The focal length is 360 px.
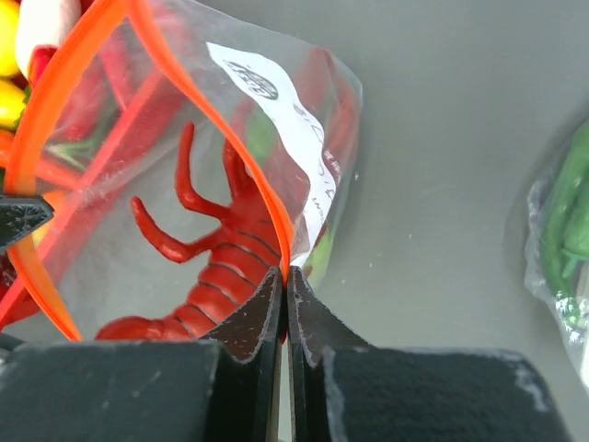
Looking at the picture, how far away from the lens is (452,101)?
1.089 feet

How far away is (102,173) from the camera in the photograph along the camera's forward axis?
37.0 cm

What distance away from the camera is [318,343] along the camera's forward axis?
7.8cm

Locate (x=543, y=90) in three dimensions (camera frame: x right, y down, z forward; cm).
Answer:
(21.8, -11.7, 31.2)

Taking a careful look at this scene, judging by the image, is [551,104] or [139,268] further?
[139,268]

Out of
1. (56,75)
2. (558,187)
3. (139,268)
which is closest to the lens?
(56,75)

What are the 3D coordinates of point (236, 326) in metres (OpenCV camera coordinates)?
(-0.014, 0.025, 0.087)

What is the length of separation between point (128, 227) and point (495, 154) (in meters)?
0.406

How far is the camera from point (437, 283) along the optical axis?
34.4cm

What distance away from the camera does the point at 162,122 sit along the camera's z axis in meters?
0.393

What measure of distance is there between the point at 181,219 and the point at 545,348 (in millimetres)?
388

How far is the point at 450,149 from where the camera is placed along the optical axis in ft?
1.098

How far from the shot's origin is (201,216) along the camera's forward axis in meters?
0.409

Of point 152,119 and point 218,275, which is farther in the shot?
point 152,119

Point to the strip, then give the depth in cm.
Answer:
(284, 270), 13.8 cm

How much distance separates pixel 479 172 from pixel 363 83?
5.47 inches

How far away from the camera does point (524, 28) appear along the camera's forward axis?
313 millimetres

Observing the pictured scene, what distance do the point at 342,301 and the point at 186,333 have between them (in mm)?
205
